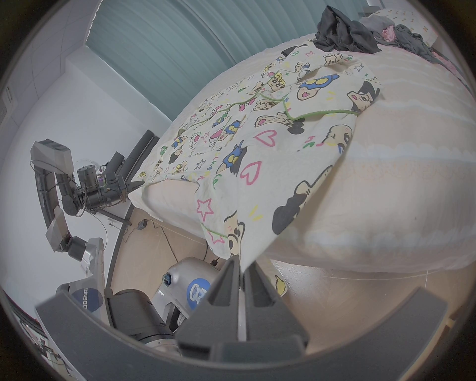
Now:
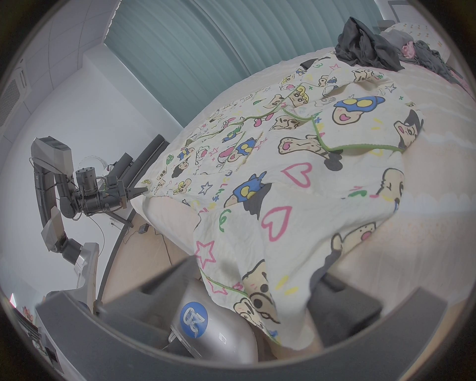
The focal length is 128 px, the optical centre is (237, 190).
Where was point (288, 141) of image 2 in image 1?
[263, 118]
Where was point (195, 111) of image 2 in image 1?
[183, 104]
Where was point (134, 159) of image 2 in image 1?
[125, 157]
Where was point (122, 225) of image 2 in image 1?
[120, 224]
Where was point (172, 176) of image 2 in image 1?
[169, 163]
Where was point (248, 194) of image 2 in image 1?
[233, 159]
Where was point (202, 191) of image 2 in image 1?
[197, 167]
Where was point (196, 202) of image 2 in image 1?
[194, 173]
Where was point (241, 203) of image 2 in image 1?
[228, 168]
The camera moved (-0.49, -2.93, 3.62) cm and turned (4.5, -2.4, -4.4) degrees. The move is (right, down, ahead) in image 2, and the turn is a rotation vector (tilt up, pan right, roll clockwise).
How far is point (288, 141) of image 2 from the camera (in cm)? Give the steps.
Same point in image 1: (263, 118)
Lens distortion: too large to triangulate
Estimated depth: about 12.8 cm
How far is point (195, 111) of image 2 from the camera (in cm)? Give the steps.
Same point in image 1: (183, 104)
Lens distortion: too large to triangulate
Estimated depth: about 192.5 cm
